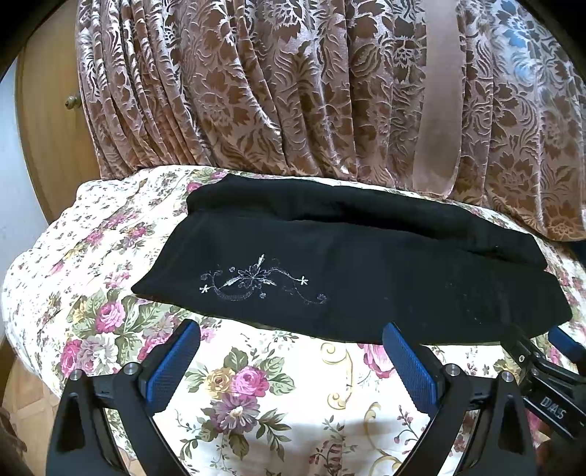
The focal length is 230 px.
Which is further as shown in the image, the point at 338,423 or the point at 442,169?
the point at 442,169

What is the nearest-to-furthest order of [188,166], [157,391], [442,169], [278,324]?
1. [157,391]
2. [278,324]
3. [442,169]
4. [188,166]

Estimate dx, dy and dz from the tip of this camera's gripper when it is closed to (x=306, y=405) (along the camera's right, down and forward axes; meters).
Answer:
(0.013, 0.097, 0.036)

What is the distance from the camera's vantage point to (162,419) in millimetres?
142

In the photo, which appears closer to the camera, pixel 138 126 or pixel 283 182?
pixel 283 182

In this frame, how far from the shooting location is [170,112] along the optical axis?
17.27 inches

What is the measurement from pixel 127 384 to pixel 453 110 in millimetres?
610

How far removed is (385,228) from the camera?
34.3 cm

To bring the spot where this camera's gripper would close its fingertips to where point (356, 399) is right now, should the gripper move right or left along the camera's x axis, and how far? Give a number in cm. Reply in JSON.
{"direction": "right", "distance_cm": 6.0}

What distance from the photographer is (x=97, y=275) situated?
0.922 ft

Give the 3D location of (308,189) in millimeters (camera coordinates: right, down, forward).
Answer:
(29, -109, 361)

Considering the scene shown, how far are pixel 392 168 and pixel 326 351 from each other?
497mm

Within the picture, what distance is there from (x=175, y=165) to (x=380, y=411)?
71.5 cm

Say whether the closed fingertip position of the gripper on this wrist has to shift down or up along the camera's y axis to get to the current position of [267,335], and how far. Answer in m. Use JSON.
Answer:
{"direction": "down", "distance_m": 0.048}

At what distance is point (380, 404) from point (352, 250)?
0.668 ft

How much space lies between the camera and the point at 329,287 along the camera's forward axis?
0.861 feet

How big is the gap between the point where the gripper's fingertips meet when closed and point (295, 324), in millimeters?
106

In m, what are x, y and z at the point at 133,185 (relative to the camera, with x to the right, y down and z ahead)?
(-0.477, -0.212, 0.537)

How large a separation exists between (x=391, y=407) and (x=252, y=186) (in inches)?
14.91

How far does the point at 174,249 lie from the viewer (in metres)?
0.322

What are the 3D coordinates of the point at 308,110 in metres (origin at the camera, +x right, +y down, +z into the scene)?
(0.040, -0.329, 0.433)

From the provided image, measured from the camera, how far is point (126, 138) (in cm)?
47.3

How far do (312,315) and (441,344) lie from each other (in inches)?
6.18

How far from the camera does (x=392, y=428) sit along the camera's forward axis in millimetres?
140

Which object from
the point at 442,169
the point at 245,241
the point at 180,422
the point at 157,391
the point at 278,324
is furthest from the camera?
the point at 442,169

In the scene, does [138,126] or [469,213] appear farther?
[138,126]

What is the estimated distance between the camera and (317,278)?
272 mm
